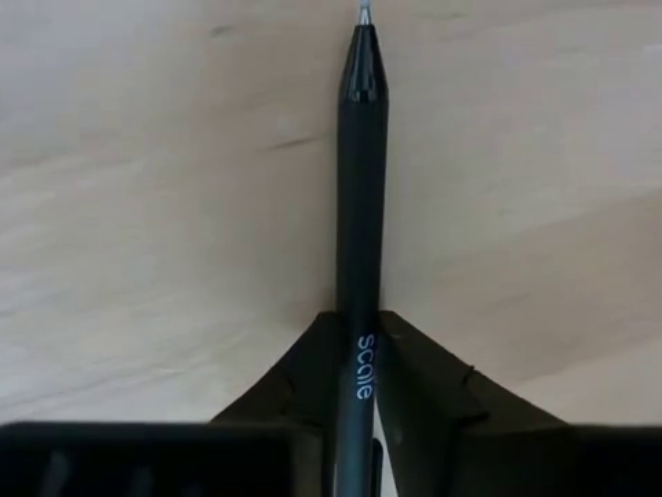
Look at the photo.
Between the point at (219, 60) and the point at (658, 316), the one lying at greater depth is the point at (658, 316).
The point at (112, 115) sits 7.7 centimetres from the camera.
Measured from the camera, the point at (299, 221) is 9.1 centimetres away.
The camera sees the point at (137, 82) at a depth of 7.6 centimetres.
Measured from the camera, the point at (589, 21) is 8.6 centimetres away.
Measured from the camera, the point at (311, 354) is 7.9 centimetres away.
